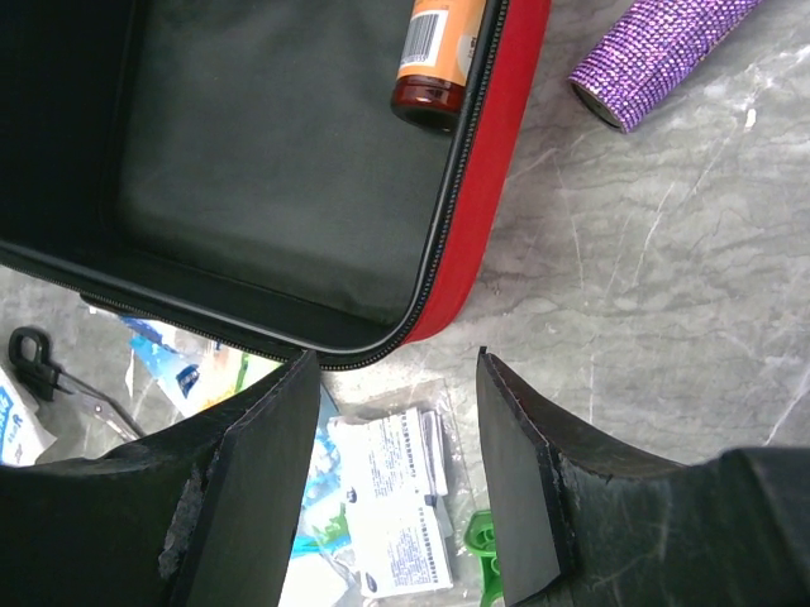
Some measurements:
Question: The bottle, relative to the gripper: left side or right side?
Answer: right

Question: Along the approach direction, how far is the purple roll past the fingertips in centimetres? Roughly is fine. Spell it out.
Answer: twelve centimetres

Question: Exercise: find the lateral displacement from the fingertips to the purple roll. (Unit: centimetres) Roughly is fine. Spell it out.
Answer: right: ten centimetres

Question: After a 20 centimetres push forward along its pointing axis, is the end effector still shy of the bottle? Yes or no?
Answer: no

